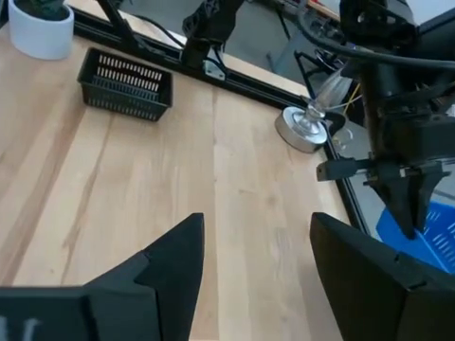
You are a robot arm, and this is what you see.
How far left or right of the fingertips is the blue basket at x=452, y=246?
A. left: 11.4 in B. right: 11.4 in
B
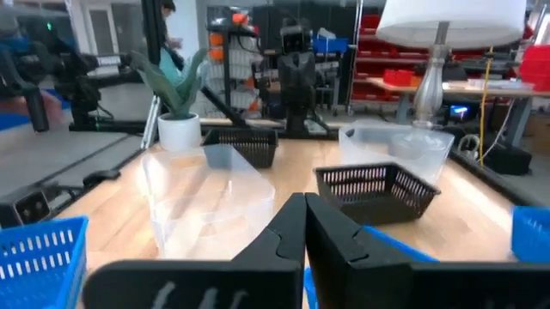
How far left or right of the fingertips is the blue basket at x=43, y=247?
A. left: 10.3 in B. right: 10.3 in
A
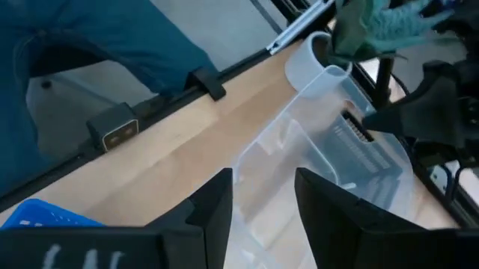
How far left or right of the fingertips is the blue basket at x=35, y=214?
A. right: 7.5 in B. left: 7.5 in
B
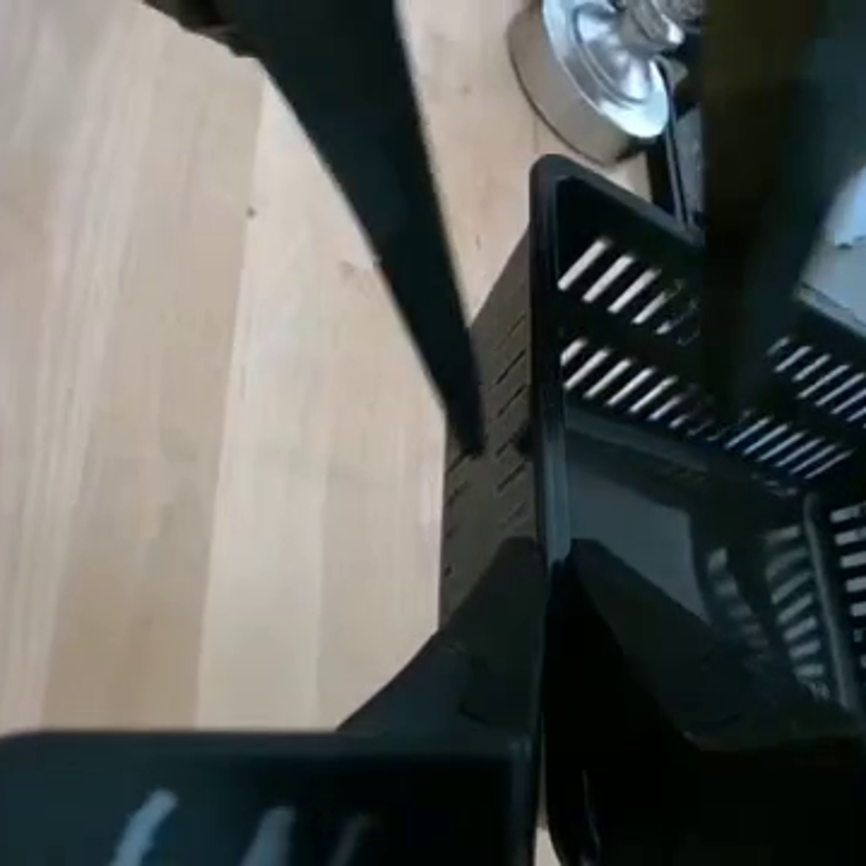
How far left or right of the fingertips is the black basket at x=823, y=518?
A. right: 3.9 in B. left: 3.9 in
A
